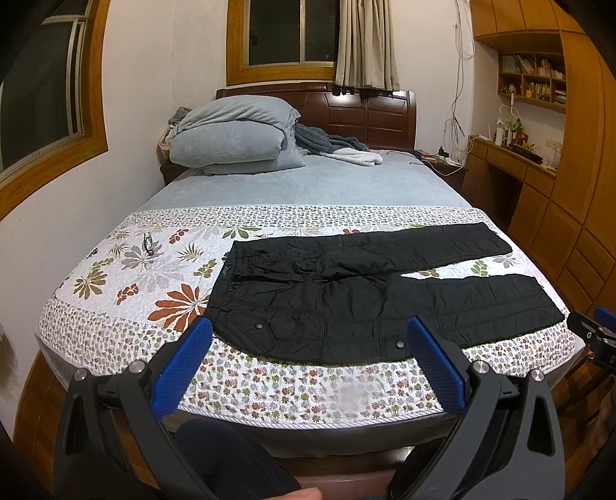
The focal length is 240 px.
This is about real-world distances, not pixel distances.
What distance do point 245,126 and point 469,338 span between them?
1372 millimetres

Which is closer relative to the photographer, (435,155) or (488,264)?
(488,264)

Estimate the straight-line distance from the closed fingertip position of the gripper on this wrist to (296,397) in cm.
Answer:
29.6

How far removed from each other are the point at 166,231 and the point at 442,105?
8.352 feet

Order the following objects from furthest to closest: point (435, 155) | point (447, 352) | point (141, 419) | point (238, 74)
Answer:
point (435, 155), point (238, 74), point (447, 352), point (141, 419)

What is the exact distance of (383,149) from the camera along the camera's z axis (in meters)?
1.886

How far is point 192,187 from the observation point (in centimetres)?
114.2

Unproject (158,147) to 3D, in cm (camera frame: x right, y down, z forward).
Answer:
(-137.8, -95.7, 167.1)

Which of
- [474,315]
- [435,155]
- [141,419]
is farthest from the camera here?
[435,155]

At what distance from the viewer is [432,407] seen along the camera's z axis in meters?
0.307

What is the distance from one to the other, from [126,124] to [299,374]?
1976 mm

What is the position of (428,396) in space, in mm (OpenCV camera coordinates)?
(210, 255, 323)

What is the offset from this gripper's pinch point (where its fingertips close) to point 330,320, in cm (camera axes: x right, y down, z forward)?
(4.0, 9.9, 32.0)

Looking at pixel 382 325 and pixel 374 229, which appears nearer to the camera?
pixel 382 325

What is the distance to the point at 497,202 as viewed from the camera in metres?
1.848

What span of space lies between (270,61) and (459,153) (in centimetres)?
214.1

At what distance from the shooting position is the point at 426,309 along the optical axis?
46.9cm

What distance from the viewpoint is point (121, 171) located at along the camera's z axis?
125.7 centimetres

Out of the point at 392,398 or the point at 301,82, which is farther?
the point at 301,82

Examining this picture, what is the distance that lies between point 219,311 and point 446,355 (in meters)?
0.456

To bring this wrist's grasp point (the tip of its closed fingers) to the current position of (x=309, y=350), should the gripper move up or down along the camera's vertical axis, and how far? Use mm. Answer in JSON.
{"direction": "down", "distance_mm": 141}

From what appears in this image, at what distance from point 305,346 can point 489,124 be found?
109.29 inches

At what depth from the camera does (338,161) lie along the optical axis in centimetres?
146.8

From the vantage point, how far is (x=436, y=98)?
1.724m

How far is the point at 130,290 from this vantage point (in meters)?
0.493

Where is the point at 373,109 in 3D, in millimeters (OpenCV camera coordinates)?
(568, -1282, 1775)

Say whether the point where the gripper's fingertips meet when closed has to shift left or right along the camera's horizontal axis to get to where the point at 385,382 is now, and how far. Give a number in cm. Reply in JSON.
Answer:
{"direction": "right", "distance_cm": 13.2}
